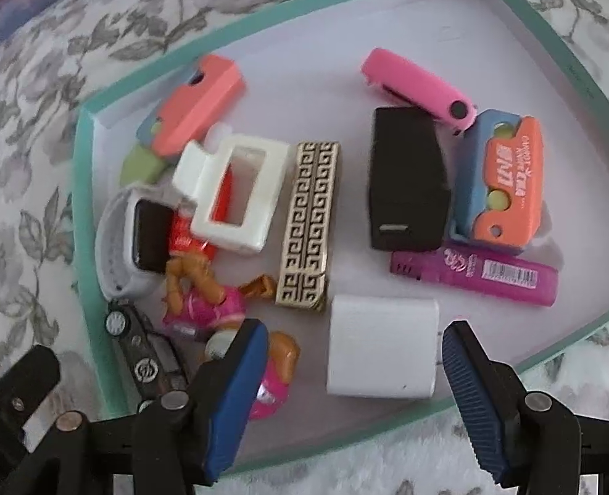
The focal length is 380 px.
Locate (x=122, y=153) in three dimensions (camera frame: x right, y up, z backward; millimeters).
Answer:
(-121, 59, -223)

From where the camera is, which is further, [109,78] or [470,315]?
[109,78]

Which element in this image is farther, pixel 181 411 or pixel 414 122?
pixel 414 122

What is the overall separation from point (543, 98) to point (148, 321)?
0.830 feet

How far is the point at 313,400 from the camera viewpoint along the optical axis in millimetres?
163

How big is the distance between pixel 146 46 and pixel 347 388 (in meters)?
0.278

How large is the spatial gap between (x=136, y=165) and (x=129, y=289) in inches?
2.89

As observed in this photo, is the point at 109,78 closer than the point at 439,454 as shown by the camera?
No

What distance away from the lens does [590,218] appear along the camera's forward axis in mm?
153

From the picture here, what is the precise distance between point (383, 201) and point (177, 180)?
3.36 inches

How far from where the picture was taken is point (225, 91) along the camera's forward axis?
198 mm

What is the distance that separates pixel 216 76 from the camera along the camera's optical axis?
0.644ft

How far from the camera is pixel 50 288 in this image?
213 millimetres

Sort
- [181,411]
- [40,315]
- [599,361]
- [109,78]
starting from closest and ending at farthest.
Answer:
[181,411]
[599,361]
[40,315]
[109,78]

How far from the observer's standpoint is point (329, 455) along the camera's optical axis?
0.156 meters

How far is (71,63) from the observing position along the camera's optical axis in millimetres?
273

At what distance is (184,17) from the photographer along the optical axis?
0.252 metres

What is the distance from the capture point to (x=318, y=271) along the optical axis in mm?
160

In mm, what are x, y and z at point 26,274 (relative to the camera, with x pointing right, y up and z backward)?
(-204, -23, -222)

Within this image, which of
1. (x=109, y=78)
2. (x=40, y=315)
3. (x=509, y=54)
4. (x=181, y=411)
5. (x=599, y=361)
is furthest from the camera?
(x=109, y=78)

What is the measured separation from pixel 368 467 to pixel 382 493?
1.5 centimetres

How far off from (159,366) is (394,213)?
120 mm

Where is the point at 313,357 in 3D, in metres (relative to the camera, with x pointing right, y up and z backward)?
(0.003, -0.050, -0.168)
